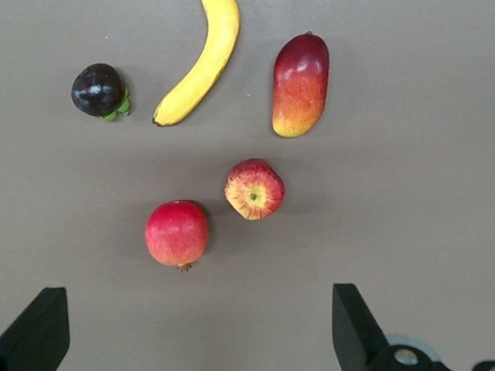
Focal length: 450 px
Q: A horizontal line sweeps down the photo from the top edge. Which of the apple @ <255, 187> or the banana @ <183, 98> does it touch first?
A: The banana.
Q: Starting a slow upward pan at the bottom of the picture, which would a viewer see before the other: the banana @ <183, 98> or the apple @ <255, 187>?
A: The apple.
